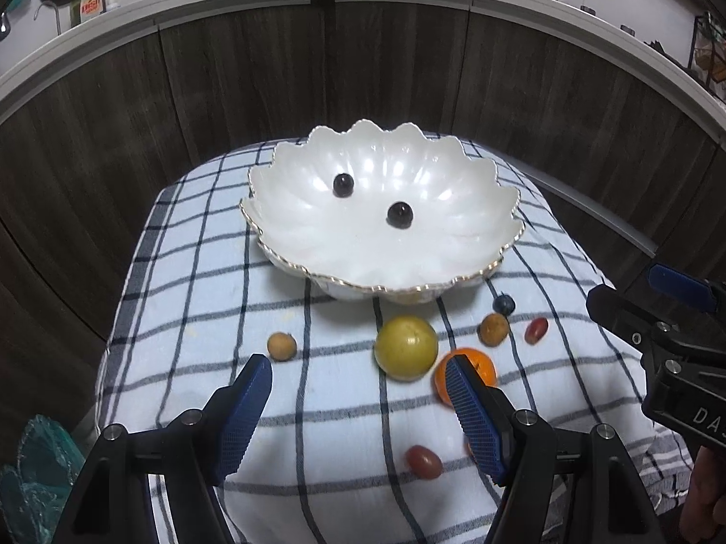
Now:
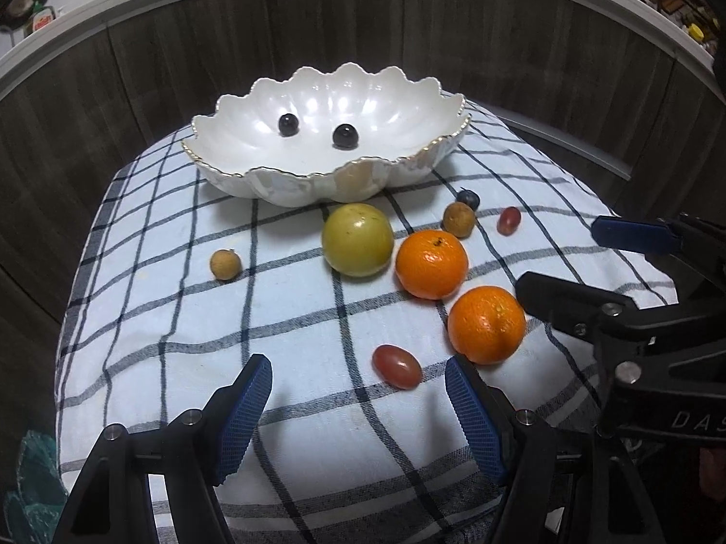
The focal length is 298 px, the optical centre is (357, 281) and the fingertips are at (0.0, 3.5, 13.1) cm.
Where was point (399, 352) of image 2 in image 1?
[427, 452]
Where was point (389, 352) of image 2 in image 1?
[419, 451]
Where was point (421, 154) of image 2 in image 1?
[477, 276]
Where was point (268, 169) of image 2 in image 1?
[336, 280]
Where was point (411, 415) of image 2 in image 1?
[428, 495]
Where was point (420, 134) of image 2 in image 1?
[471, 220]
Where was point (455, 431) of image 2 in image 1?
[461, 508]
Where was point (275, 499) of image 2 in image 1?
out of view
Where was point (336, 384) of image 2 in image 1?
[374, 468]
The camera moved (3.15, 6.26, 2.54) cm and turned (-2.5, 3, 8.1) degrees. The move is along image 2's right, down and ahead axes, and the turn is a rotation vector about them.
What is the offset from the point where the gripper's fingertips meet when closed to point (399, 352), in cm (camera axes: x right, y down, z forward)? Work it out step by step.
Same point in image 1: (427, 452)
Lens distortion: too large to triangulate
Estimated depth: about 15.3 cm
Right of the camera: about 2.2 cm
Down from the camera: about 3.8 cm
Offset = (right, down, depth) - fingertips = (2.2, 3.8, 15.3) - (0.0, 3.5, 13.1) = (2.2, 0.3, 2.2) cm
Between the fingers? no
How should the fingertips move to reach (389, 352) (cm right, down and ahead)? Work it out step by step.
Same point in image 1: (419, 451)
Lens distortion: too large to triangulate
Estimated depth: about 15.3 cm
Right of the camera = (x - centre x) * depth / focal length = (389 - 357) * 15.3 / 298 = 1.6 cm
Down from the camera = (y - centre y) * depth / focal length = (352 - 281) * 15.3 / 298 = 3.6 cm
Offset = (right, down, depth) - fingertips = (1.6, 3.6, 15.3) - (0.0, 3.5, 13.1) = (1.6, 0.1, 2.2) cm
Between the fingers? no
